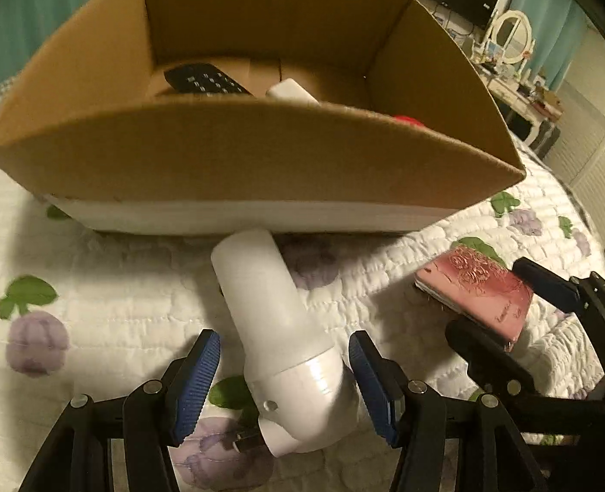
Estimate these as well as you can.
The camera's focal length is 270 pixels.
Tell me the distance from the viewpoint to pixel column 303, row 329. Answer: 10.2 cm
need distance pixel column 396, row 438 to pixel column 94, row 345 Answer: 13.6 cm
Find how much deeper pixel column 256, row 43 is than pixel column 268, row 275 in this image. Answer: 7.1 cm
